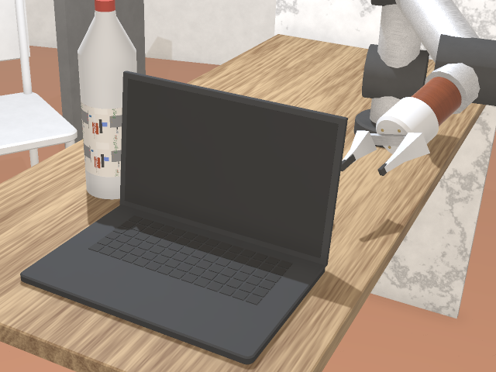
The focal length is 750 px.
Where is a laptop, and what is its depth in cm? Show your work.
Location: (208, 218)
Edges: (151, 329), (238, 95)
Size in pixels = sqrt((238 - 151)**2 + (329 - 95)**2) = 250 px
Physical size ~ 33.4 cm
Distance = focal length * physical size / size in pixels = 750 * 33.4 / 250 = 100.2 cm
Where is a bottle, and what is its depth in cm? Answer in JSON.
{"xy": [104, 98], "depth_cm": 112.2}
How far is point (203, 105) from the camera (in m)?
1.040
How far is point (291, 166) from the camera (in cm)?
100.5
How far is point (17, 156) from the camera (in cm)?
315.1
